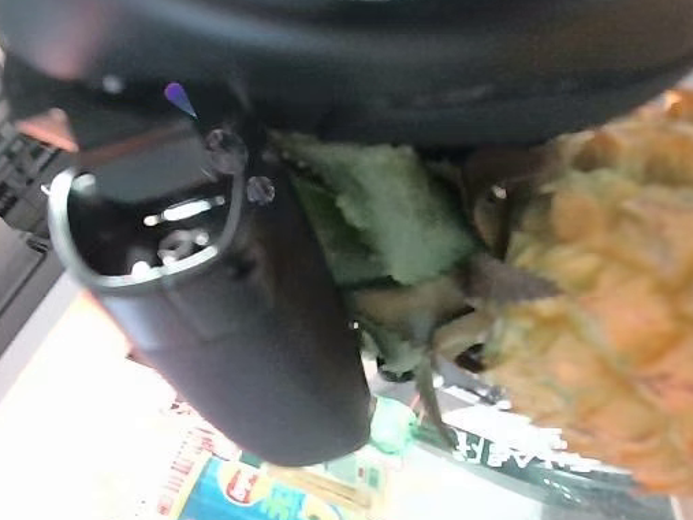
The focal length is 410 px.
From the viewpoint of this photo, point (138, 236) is 6.1 centimeters away.
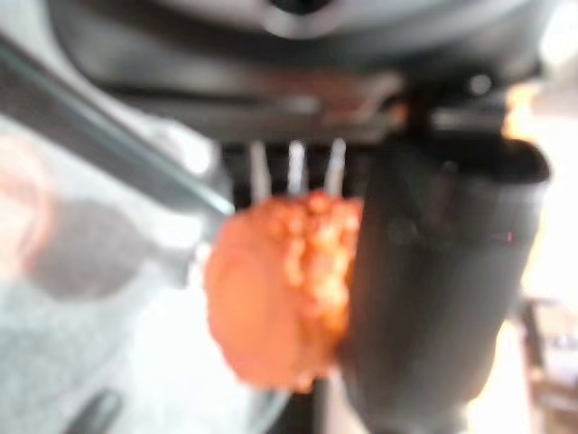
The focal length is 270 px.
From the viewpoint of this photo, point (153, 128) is 32.0 centimeters away.
